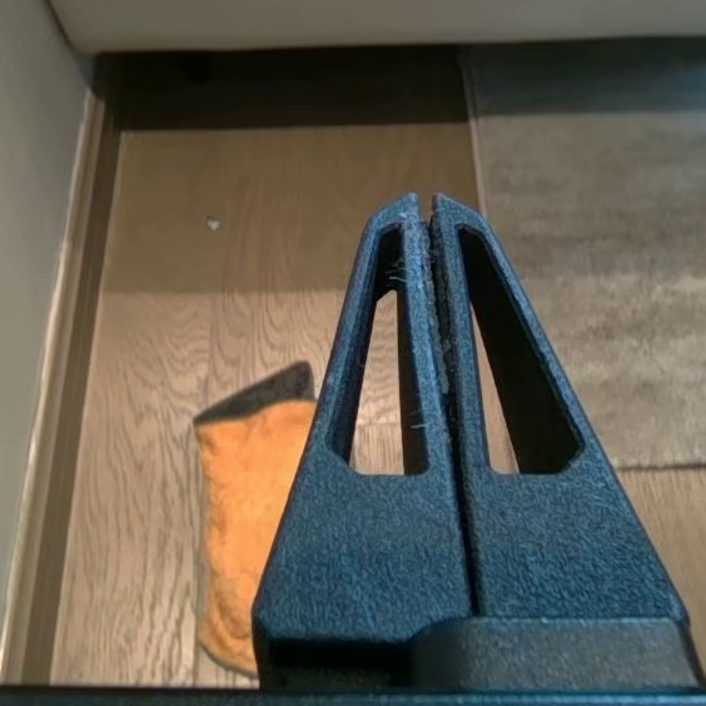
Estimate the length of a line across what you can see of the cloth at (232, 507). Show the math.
True size ≈ 23.6 cm
Endpoints: (200, 646), (262, 379)
Size in the image = √((262 - 200)² + (646 - 379)²) = 274 px
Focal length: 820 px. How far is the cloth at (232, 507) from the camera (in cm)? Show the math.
Depth = focal length · true size / size in the image = 820 · 23.6 / 274 = 70.6 cm
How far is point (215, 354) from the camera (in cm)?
80.0
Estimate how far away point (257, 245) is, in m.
0.860
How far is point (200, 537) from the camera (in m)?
0.717
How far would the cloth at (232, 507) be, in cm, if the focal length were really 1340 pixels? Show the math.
Depth = focal length · true size / size in the image = 1340 · 23.6 / 274 = 115.4 cm
